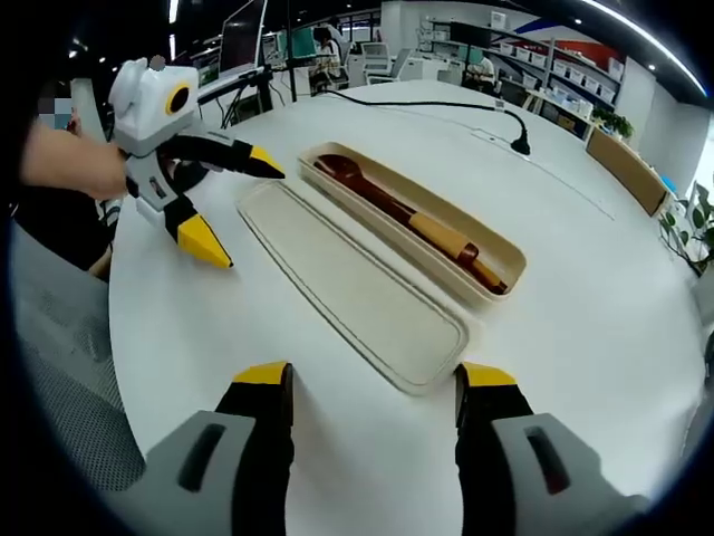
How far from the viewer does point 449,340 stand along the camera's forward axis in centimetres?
13.2

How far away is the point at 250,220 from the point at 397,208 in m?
0.137

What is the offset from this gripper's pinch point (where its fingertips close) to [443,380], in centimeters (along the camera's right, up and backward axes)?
(3.0, -1.4, 1.1)

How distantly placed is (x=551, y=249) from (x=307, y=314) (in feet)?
0.735

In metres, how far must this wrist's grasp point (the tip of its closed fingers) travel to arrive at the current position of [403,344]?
0.010

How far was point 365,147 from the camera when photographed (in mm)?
290

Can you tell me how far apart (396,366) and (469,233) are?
0.349 ft

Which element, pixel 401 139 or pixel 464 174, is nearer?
pixel 464 174

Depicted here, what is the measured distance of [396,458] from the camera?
3.52 inches

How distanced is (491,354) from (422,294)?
62 millimetres

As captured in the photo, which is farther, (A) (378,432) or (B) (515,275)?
(B) (515,275)

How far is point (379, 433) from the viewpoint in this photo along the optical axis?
0.324 feet

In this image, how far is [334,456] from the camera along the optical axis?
9.0 cm

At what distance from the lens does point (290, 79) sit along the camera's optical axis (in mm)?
1413

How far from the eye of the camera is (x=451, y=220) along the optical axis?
0.562 ft

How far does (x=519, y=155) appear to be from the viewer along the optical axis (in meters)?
0.308

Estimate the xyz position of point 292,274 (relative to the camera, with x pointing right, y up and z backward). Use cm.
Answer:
(-5.6, -1.1, -16.3)

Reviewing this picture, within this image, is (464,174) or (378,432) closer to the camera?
(378,432)

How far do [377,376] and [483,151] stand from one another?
1.104 ft

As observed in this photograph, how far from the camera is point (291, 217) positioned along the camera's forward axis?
0.203 m

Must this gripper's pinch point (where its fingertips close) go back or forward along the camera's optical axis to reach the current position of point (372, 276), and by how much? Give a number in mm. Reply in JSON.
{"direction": "forward", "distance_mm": 35}

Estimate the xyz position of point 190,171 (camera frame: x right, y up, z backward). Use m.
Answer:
(-0.261, 0.126, -0.249)

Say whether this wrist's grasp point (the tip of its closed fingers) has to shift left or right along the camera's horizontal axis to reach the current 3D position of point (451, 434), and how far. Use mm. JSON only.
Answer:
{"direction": "right", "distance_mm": 33}

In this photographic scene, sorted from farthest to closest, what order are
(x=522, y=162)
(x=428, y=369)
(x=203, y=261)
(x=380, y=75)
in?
1. (x=380, y=75)
2. (x=522, y=162)
3. (x=203, y=261)
4. (x=428, y=369)

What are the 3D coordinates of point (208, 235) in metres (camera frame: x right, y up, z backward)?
(-0.119, 0.017, -0.142)

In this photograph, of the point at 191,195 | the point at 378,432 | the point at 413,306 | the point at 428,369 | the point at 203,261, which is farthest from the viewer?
the point at 191,195

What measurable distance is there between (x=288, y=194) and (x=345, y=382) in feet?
0.606
